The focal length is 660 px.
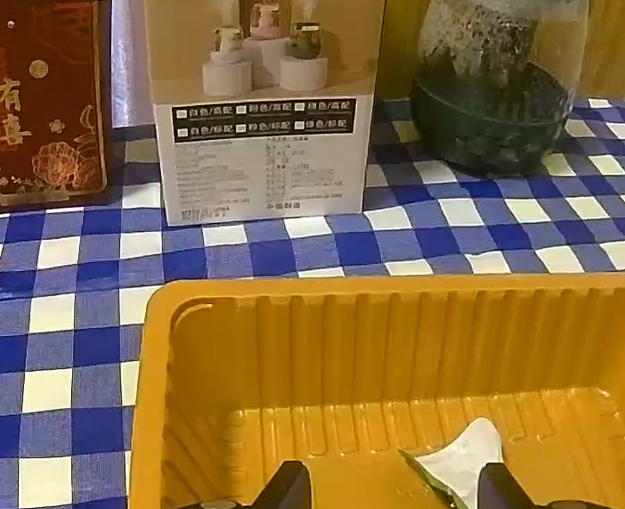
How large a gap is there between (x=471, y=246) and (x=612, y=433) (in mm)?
162

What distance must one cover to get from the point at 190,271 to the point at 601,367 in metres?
0.248

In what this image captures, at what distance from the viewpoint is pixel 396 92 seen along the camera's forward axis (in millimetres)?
557

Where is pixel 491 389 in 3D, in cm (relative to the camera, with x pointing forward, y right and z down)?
(34.0, 9.5, 7.2)

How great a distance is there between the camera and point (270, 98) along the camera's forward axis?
1.264ft

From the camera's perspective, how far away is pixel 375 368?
32.8cm

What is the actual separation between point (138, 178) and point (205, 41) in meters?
0.149

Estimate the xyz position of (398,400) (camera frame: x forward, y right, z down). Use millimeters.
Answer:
(338, 44, 76)

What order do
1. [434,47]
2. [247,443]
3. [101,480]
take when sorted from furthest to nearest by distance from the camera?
[434,47]
[247,443]
[101,480]

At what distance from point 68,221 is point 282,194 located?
0.487ft

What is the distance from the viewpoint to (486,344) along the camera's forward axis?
0.326 meters

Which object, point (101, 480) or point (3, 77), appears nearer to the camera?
point (101, 480)

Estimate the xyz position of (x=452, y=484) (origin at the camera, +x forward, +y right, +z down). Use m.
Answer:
(0.285, 0.063, 0.104)

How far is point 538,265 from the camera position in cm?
42.7

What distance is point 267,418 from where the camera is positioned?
328 mm

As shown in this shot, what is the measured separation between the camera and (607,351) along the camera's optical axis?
334 millimetres

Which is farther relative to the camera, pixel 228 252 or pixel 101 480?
pixel 228 252

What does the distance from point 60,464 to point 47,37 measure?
0.785 feet

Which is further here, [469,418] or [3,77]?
[3,77]

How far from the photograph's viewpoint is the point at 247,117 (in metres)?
0.391

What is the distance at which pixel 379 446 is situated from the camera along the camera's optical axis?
1.040ft

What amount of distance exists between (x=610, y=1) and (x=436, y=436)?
1.506ft

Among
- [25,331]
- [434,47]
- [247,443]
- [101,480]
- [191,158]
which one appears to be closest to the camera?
[101,480]
